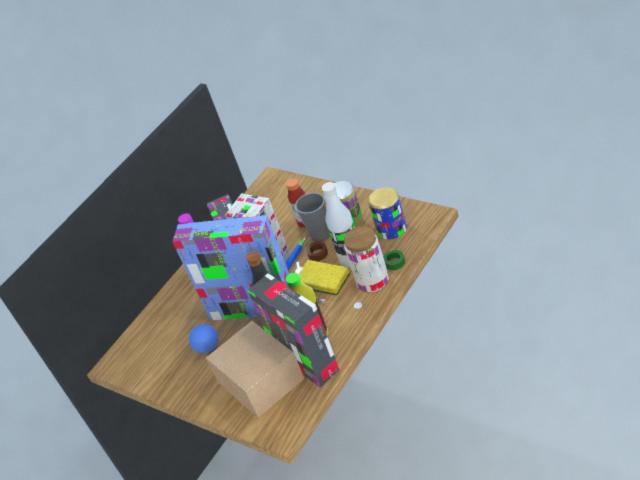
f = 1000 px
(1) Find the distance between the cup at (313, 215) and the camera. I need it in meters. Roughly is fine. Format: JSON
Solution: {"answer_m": 2.4}
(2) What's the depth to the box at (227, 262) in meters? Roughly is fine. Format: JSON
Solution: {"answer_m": 2.2}
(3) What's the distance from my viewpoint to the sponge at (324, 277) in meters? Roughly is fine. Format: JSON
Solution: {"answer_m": 2.3}
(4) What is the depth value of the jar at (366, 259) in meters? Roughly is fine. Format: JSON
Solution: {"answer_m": 2.2}
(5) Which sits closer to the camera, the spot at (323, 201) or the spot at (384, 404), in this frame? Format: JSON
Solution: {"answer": "spot at (323, 201)"}
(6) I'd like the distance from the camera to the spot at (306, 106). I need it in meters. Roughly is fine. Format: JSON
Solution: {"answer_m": 4.3}
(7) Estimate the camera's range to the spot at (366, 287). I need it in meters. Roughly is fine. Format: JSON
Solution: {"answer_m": 2.3}
